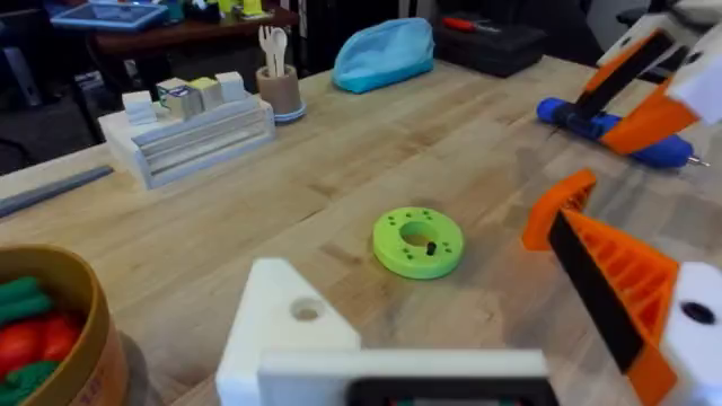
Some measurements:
1. I'd like the distance from the camera to the bare white holder near x=287, y=321. (in cm) Tell me briefly.
About 10.2 cm from the camera.
2. Tell me the distance between the camera and pixel x=274, y=152. (in cm) Tell me briefly.
Close to 55.3 cm.
3. Judging from the image, how far is pixel x=248, y=261 from the bare white holder near x=287, y=321, in cm? Tell me briefly.
Just about 30.7 cm.
4. pixel x=448, y=229 vs pixel x=290, y=120, which is further away
Tell me briefly.
Looks like pixel x=290, y=120.
5. What is the Euclidean distance between pixel x=56, y=112 and pixel x=290, y=120, in cm? Tell me briefly.
Around 268.6 cm, point to point.
